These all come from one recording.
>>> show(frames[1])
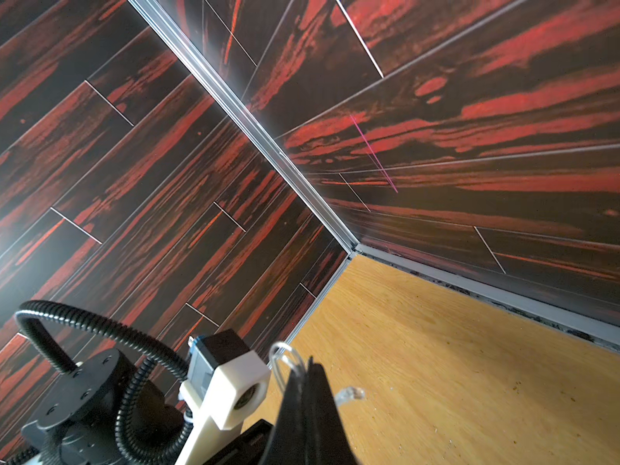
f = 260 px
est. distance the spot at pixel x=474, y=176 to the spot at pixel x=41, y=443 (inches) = 17
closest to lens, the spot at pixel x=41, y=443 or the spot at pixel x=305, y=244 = spot at pixel x=41, y=443
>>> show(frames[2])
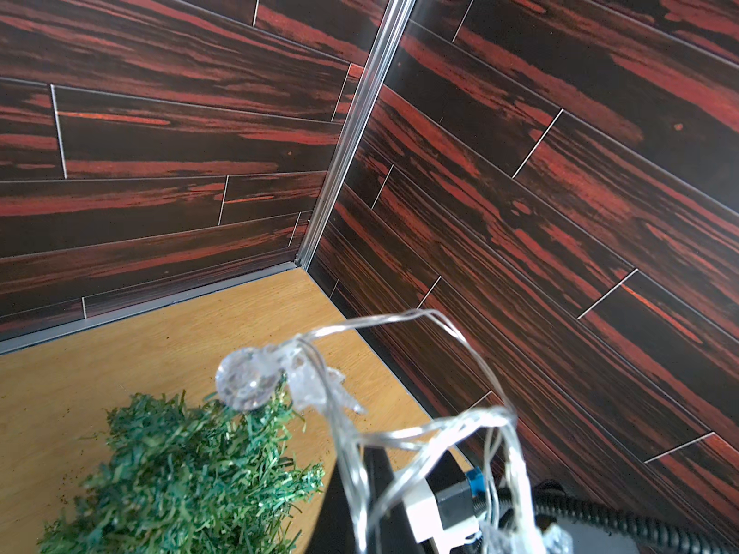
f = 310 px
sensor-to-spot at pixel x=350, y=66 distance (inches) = 24
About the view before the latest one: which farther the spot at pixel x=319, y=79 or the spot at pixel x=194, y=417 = spot at pixel x=319, y=79
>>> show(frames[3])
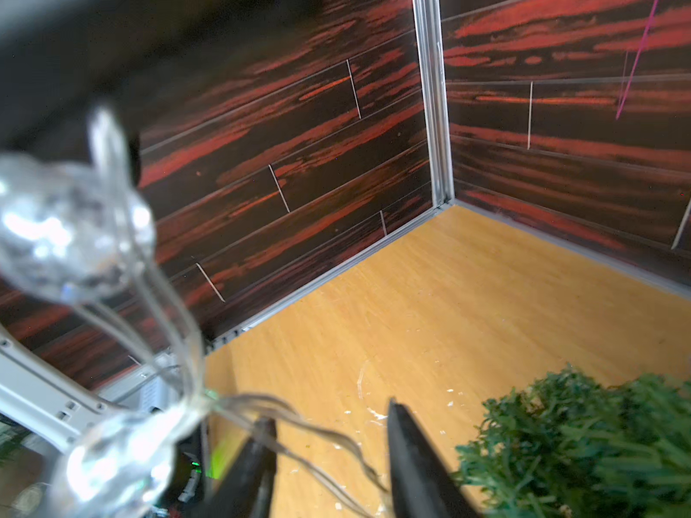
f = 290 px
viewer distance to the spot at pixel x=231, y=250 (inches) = 25
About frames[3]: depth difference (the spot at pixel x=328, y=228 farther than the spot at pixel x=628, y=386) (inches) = 23
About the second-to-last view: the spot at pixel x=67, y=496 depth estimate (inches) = 15
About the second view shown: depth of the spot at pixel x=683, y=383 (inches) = 19
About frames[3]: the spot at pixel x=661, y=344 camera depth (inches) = 16
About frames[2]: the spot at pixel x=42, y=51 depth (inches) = 12
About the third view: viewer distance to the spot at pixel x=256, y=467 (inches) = 3
